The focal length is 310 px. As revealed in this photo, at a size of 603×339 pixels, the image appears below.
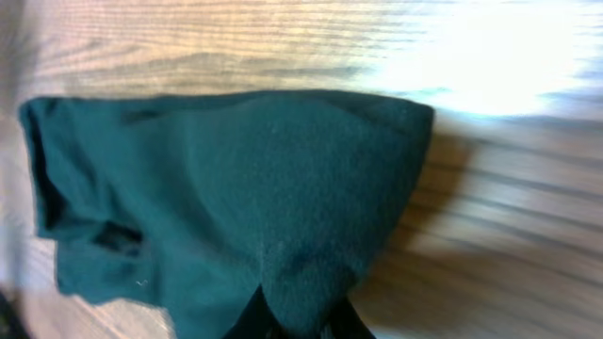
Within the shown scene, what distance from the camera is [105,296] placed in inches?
11.85

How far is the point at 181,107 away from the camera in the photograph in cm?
21.2

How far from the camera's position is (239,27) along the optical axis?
0.18 metres

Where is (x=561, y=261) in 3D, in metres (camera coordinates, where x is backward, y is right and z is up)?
(-0.109, 0.095, -0.034)

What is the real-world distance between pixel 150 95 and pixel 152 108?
0.066 ft

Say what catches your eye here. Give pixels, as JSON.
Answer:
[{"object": "black T-shirt", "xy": [236, 188]}]

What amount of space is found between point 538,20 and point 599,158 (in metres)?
0.05

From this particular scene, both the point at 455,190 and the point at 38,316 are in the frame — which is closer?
the point at 455,190

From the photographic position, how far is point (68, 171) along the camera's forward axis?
312 millimetres

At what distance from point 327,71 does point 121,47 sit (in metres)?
0.21

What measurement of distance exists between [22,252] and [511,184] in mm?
662

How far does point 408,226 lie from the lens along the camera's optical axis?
0.456 feet

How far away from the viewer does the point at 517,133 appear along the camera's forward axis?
0.370 ft

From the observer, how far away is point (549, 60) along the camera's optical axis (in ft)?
0.35

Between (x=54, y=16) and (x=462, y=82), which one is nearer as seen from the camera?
(x=462, y=82)

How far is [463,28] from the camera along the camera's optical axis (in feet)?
0.39

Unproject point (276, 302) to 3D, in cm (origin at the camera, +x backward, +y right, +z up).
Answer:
(-6.8, -0.5, -3.0)

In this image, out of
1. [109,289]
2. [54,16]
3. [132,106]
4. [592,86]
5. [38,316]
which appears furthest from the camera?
[38,316]
